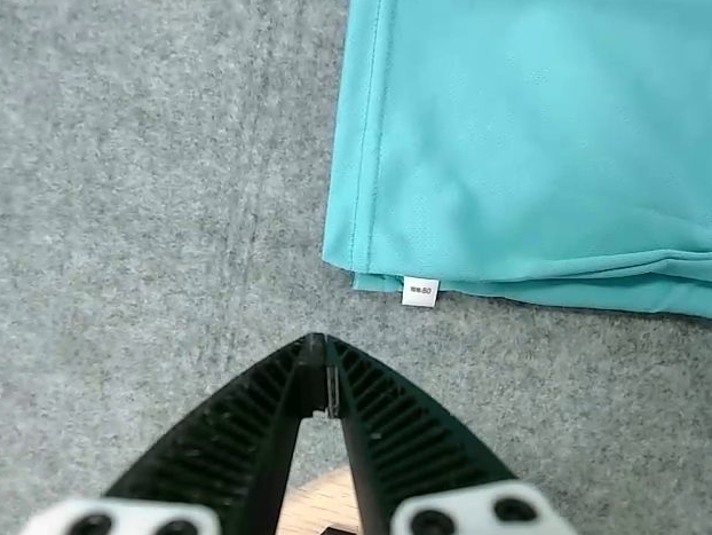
Input: What's the distance from my viewpoint to the spot at (540, 313)?
Output: Approximately 8.6 inches.
Input: Depth to the spot at (314, 323), please.
Output: Approximately 8.8 inches.
Input: Depth of the spot at (695, 199) from the viewer?
Output: Approximately 8.4 inches.
Input: Tell me how far it is between the spot at (78, 269) and the spot at (540, 313).
Output: Approximately 8.0 inches.
Input: distance from camera to the spot at (181, 15)?
Output: Approximately 8.9 inches.
Input: depth of the spot at (92, 311)
Output: Approximately 9.2 inches.
Input: Distance of the spot at (318, 230) from the lens?
Output: Approximately 8.9 inches.
